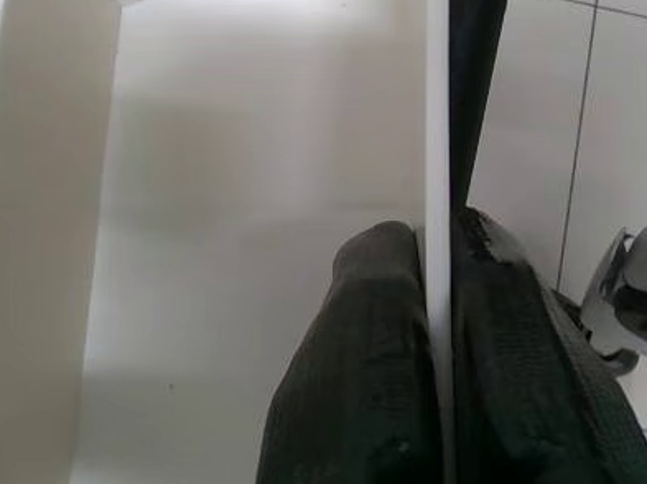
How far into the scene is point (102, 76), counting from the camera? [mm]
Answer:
152 mm.
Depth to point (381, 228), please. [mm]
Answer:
The depth is 93 mm.
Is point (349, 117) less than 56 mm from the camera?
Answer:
no
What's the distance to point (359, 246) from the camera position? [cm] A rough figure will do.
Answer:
9 cm.
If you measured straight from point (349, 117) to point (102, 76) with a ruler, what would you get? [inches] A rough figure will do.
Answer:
Best guess: 2 in.
